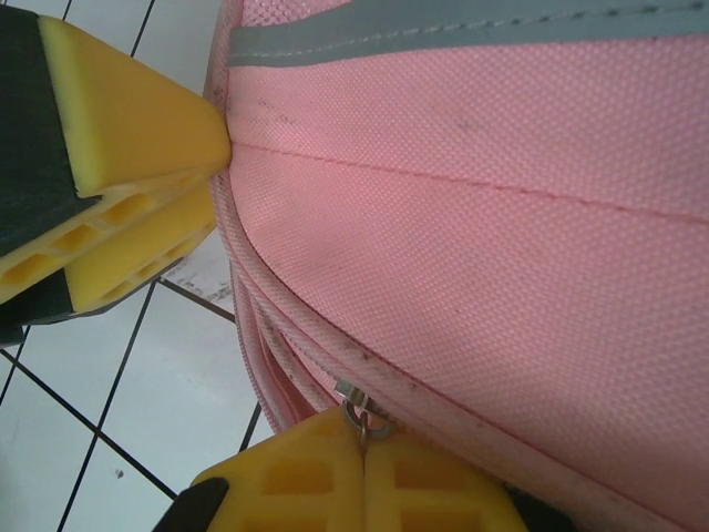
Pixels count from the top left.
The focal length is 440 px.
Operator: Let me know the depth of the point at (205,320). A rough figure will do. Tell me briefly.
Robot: Somewhere near 24 centimeters.
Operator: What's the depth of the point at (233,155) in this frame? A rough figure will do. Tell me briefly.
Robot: 11 centimeters or so.
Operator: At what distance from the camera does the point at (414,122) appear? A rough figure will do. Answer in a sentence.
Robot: It's 7 centimeters away.
